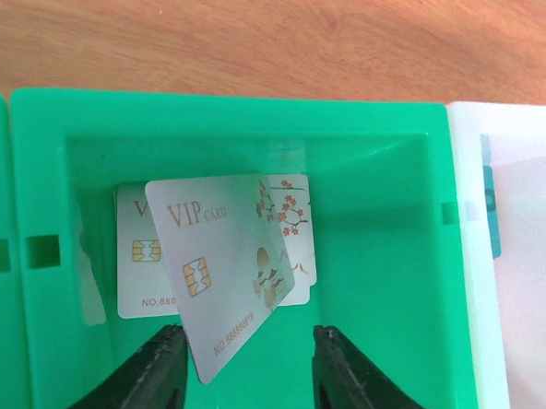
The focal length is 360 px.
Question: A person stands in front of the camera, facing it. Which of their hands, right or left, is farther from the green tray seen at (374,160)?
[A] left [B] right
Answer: [B] right

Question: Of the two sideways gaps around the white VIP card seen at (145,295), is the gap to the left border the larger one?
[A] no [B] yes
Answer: [A] no

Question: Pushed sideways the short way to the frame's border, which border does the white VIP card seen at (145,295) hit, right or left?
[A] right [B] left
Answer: [B] left

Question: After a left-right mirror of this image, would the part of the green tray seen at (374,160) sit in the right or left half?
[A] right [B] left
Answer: [B] left

